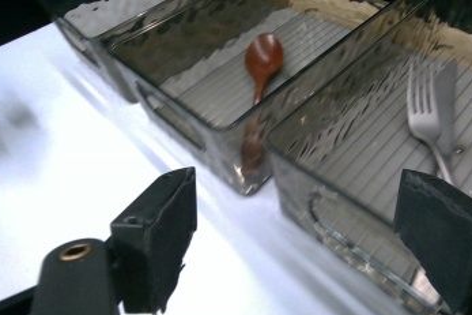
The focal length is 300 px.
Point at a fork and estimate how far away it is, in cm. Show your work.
Pixel: (429, 122)
Edges: (408, 124), (452, 124)
Size in pixels = 452 - 408 = 44 px
True size ≈ 3.5 cm
Distance = focal length × true size / size in pixels = 300 × 3.5 / 44 = 23.9 cm
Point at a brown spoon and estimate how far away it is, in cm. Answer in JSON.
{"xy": [263, 57], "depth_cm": 30.5}
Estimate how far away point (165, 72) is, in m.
0.31
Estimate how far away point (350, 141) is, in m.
0.24
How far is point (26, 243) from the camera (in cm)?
23.1
